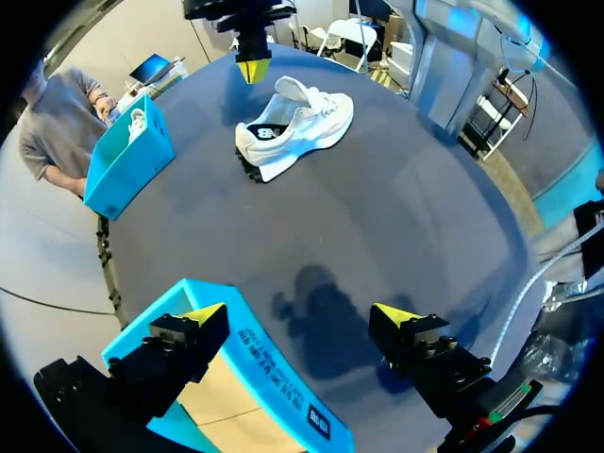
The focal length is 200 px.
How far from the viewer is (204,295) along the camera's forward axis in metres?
0.212

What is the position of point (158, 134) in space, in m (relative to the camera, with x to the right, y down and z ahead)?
(-0.382, -0.259, 0.388)

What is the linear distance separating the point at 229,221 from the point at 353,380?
1.217 ft

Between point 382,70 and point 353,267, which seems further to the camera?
point 382,70

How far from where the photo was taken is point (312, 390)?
0.259 meters

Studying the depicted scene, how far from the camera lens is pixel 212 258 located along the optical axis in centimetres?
35.2

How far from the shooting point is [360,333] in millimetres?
284

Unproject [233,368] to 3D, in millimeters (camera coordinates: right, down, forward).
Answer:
(-69, 142, 162)

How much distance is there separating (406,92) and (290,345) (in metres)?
1.470

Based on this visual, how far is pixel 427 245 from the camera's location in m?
0.314

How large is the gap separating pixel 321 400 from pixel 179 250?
0.401 metres

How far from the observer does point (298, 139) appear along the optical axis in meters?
0.336

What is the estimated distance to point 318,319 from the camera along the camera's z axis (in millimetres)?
300

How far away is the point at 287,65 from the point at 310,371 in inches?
35.44

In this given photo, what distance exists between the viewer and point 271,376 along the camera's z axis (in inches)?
8.05

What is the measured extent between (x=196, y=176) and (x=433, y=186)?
53.8 cm

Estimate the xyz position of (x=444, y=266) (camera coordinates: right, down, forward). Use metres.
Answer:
(0.268, 0.066, 0.298)

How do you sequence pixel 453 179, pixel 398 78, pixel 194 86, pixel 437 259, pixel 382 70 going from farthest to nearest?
pixel 382 70
pixel 398 78
pixel 194 86
pixel 453 179
pixel 437 259

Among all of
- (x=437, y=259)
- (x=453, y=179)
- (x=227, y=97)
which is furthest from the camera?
(x=227, y=97)

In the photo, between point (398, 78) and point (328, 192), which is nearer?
point (328, 192)

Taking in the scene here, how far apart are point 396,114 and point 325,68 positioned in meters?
0.327

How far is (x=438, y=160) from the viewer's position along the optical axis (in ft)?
1.196

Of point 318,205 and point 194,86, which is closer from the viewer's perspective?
point 318,205
